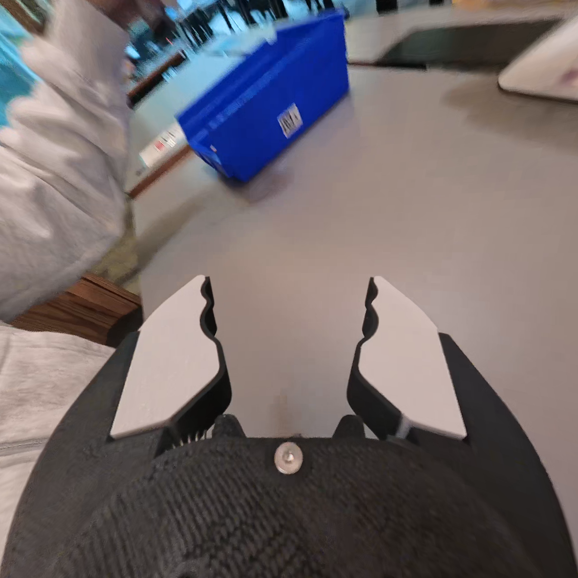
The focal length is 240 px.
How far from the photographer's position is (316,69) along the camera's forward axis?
1.287 ft

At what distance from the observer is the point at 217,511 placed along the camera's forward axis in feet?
0.140

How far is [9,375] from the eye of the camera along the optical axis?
21.7 centimetres

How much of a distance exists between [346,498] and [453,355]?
0.057 metres

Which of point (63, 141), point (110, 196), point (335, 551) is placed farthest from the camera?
point (110, 196)

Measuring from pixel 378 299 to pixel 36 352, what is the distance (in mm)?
336

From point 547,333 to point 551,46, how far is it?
36.5 centimetres

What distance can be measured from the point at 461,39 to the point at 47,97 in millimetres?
585

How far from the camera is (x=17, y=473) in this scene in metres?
0.166

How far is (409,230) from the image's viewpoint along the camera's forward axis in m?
0.251

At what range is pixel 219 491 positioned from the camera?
4.5 centimetres

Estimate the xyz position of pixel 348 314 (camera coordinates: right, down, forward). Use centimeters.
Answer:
(5.7, 2.5, 23.4)

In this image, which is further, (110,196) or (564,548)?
(110,196)

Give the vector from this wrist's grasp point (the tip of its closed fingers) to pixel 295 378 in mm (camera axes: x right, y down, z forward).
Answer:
(6, 90, 79)

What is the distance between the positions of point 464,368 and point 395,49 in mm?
621

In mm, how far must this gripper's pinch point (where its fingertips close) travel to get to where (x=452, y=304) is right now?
146

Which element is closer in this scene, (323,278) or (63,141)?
(323,278)

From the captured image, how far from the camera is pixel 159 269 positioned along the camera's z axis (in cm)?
42.6

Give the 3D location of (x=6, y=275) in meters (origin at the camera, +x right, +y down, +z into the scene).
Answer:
(-0.344, -0.016, 0.296)

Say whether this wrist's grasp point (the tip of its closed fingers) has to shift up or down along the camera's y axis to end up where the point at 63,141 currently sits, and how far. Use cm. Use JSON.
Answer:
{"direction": "up", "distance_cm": 17.8}

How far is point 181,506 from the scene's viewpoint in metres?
0.043

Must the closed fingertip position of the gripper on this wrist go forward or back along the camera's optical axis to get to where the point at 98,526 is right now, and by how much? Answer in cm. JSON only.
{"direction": "back", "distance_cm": 10.4}

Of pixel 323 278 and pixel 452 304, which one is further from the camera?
pixel 323 278

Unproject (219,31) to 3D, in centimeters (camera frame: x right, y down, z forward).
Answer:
(-119.9, -446.5, 420.9)

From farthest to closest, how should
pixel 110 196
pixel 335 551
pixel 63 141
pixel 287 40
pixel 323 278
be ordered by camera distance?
pixel 287 40
pixel 110 196
pixel 63 141
pixel 323 278
pixel 335 551

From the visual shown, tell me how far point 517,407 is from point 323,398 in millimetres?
127

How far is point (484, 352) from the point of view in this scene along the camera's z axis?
174 millimetres
